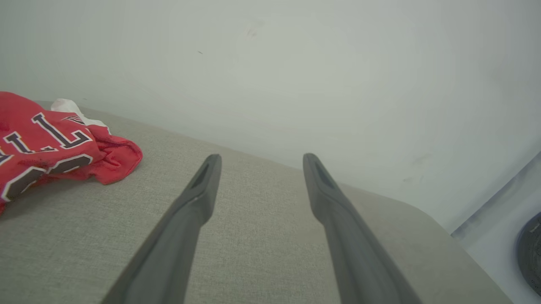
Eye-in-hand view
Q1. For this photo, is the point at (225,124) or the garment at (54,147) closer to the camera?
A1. The garment at (54,147).

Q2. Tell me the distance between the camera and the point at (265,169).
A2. Roughly 0.462 m.

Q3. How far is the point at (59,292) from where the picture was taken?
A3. Roughly 0.159 m.

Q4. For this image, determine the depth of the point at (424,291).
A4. Roughly 0.326 m.

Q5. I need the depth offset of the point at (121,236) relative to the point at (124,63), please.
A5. Roughly -0.303 m.

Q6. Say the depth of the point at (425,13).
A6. Roughly 0.548 m.

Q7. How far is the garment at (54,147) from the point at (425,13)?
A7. Roughly 0.831 m.

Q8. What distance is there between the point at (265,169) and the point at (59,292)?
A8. Roughly 0.354 m.

